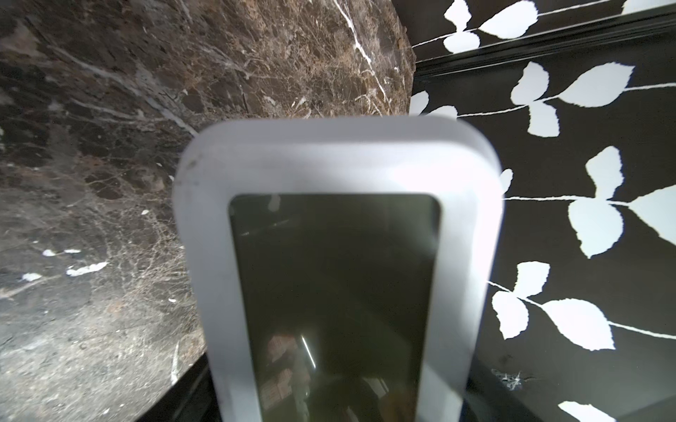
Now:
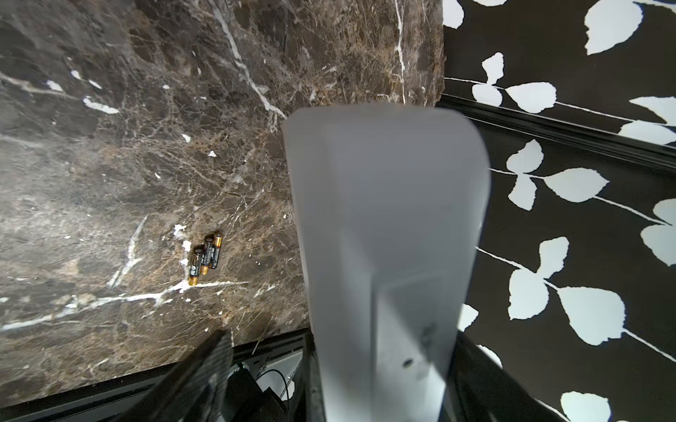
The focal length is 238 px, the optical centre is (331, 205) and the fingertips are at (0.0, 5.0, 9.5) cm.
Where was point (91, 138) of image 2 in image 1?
[90, 304]
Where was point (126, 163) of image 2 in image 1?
[136, 306]
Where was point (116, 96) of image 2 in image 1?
[98, 250]
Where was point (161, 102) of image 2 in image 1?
[147, 229]
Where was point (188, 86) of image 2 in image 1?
[167, 198]
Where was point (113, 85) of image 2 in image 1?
[91, 241]
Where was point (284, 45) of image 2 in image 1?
[245, 106]
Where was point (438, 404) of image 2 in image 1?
out of view
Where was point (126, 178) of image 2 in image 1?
[141, 320]
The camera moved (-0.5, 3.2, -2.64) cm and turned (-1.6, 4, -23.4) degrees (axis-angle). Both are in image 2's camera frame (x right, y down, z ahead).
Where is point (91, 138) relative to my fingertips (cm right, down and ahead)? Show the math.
Match in image 1: (90, 304)
Lens distortion: small
Without the rotation = (90, 304) rotated by (1.6, -4, 23.4) degrees = (35, 190)
Shift in x = 35 - 91 = -56 px
Pixels from centre = 35 - 331 = -296 px
Depth = (focal length * move right - pixels from centre * move ahead) / shift = (238 * (-0.5) - (-296) * (-2.64)) / (-56) = (-119 - 781.44) / (-56) = -900.44 / (-56) = 16.1 cm
Right of the camera: about -16.4 cm
Down from the camera: about -4.3 cm
From the fingertips = (right, down, depth) - fingertips = (-16.4, -4.3, 16.1) - (0.0, 5.0, 9.5) = (-16.4, -9.3, 6.6) cm
Between the fingers? no
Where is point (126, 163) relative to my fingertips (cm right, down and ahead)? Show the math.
Match in image 1: (136, 306)
Lens distortion: small, but non-square pixels can throw off triangulation
Estimated depth: about 19.0 cm
Right of the camera: about -16.4 cm
Down from the camera: about -3.1 cm
From the fingertips = (right, down, depth) - fingertips = (-16.4, -3.1, 19.0) - (0.0, 5.0, 9.5) = (-16.4, -8.1, 9.5) cm
Between the fingers? no
